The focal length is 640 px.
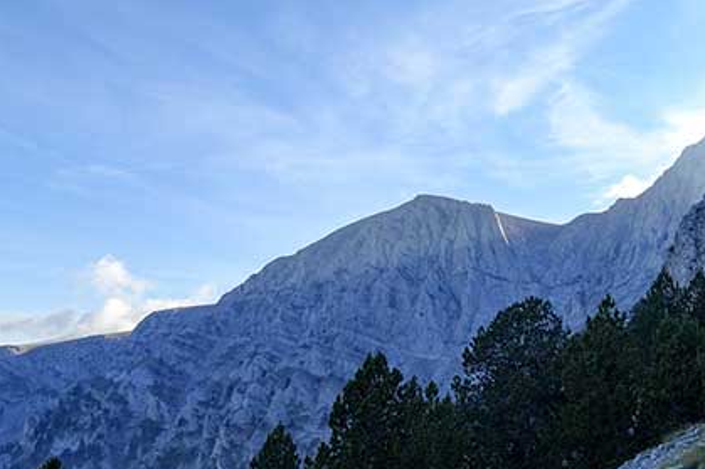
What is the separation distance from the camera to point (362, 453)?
40018 millimetres

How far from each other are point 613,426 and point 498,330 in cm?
1960

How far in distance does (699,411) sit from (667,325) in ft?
21.7

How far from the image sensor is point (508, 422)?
169ft

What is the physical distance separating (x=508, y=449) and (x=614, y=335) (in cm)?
1270

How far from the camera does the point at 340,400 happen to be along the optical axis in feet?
140

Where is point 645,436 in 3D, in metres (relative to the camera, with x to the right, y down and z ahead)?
(17.15, 11.83, 36.54)

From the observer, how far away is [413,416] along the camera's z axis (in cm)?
4203

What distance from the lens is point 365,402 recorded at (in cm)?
4210

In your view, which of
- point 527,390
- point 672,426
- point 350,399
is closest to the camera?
point 672,426

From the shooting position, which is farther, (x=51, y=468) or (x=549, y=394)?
(x=549, y=394)

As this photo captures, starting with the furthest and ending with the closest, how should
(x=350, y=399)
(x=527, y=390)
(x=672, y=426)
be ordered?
1. (x=527, y=390)
2. (x=350, y=399)
3. (x=672, y=426)

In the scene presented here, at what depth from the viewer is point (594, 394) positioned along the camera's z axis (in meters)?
40.1

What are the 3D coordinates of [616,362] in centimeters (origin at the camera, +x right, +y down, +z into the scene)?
(1774, 860, 4207)

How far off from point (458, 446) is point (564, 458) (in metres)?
9.00

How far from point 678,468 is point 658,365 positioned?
18.8 meters

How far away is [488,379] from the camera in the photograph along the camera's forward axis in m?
57.7

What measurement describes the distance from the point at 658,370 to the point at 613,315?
686 inches

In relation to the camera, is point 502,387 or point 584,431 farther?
point 502,387

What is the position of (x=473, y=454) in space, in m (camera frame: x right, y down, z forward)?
(7.71, 14.01, 39.85)

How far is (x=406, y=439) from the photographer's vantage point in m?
40.8

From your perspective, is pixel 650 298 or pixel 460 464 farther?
pixel 650 298

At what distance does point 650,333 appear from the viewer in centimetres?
5073
